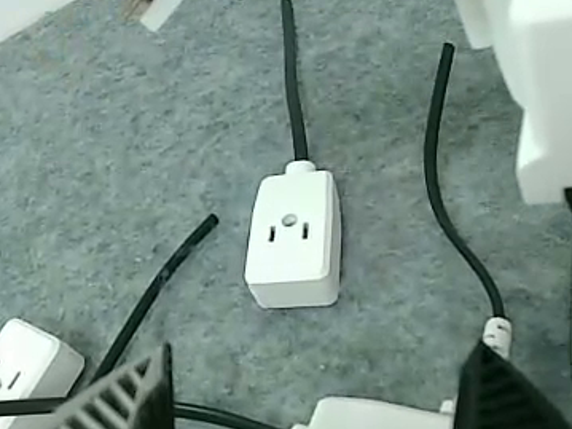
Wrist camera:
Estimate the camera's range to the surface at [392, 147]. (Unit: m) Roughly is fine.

0.29 m

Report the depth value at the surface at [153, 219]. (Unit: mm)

304 mm

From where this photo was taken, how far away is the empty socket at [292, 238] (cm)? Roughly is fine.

25 cm

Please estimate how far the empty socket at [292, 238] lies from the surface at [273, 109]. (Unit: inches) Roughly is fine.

4 in

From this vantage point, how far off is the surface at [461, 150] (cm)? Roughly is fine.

28 cm

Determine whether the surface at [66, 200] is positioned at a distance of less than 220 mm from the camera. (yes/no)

No

